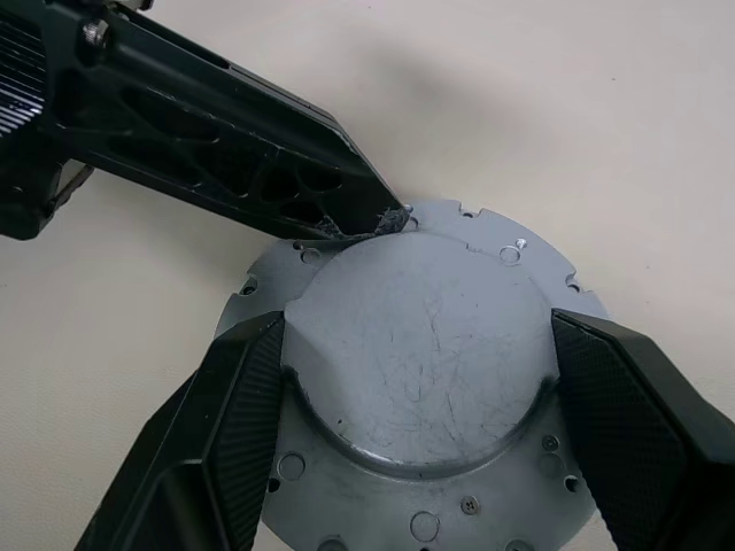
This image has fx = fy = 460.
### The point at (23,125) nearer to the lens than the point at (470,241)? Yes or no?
yes

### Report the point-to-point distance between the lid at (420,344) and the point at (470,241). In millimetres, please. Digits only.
32

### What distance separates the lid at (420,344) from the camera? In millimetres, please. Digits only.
90

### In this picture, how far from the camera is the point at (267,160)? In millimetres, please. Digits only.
81

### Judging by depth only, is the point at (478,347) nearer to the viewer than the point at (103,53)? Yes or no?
no

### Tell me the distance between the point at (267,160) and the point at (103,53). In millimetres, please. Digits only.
29

